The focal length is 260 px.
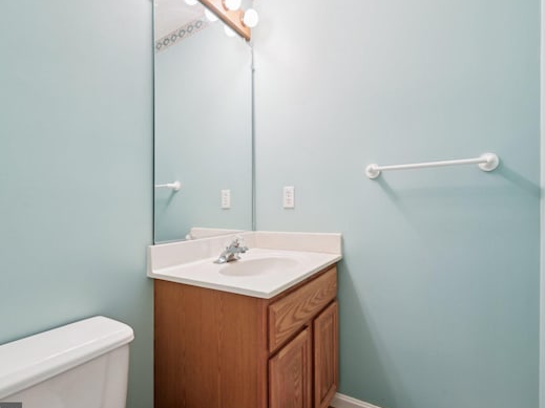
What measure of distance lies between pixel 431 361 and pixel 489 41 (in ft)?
4.53

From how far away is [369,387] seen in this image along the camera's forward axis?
1.25 m

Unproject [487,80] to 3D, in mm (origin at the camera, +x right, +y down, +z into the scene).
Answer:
(880, -505, 998)

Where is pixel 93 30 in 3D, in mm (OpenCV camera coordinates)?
(-596, -582, 894)

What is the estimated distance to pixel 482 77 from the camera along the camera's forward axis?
101 cm

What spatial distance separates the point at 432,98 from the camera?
1104 millimetres

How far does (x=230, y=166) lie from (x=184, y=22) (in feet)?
2.35

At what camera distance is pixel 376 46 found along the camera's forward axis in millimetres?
1231

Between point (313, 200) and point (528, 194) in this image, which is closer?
point (528, 194)

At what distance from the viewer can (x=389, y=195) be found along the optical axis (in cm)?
120

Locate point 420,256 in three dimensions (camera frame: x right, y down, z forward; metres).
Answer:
(0.68, 0.24, 1.13)

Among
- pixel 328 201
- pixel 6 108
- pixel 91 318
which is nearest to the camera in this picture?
pixel 6 108

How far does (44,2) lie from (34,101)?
0.30 meters

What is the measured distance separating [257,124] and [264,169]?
285 millimetres

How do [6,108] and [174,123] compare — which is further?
[174,123]

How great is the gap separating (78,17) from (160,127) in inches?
15.8

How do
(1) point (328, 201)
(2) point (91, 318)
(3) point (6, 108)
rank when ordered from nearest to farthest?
(3) point (6, 108)
(2) point (91, 318)
(1) point (328, 201)

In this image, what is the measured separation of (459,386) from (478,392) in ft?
0.22

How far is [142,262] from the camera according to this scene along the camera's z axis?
3.41 ft

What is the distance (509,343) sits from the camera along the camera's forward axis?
98 centimetres

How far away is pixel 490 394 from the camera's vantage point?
1011 mm

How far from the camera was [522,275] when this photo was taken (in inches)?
37.5
